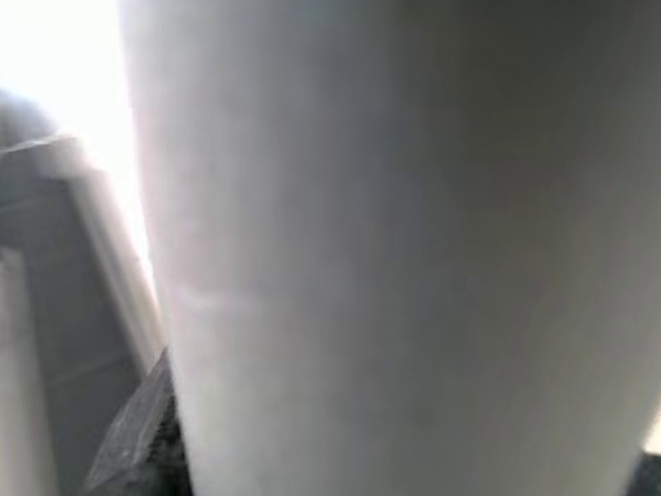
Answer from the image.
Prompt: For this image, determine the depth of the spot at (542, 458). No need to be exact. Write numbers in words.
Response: fifty-eight millimetres

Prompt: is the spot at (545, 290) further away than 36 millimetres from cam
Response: yep

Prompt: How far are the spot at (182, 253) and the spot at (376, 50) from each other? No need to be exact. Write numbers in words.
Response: twenty-eight millimetres

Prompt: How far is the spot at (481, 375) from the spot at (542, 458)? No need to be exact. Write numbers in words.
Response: sixteen millimetres

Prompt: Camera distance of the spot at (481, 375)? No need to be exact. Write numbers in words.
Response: fifty millimetres

